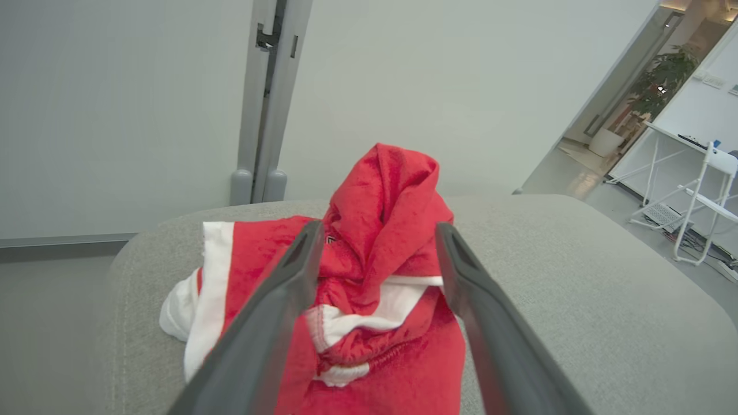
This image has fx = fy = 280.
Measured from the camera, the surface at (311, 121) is 0.564 meters away.
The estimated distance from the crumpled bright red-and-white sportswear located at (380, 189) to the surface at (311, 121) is 0.431 meters.
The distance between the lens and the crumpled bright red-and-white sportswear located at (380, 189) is 0.183 meters.
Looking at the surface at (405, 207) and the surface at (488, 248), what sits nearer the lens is the surface at (405, 207).
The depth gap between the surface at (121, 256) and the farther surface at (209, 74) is 0.174 meters.
